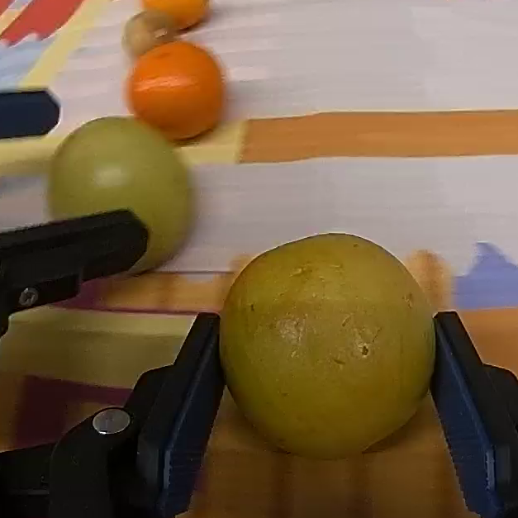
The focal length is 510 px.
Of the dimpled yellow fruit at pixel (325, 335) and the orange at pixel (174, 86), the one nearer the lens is the dimpled yellow fruit.
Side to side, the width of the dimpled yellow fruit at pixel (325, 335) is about 0.05 m.
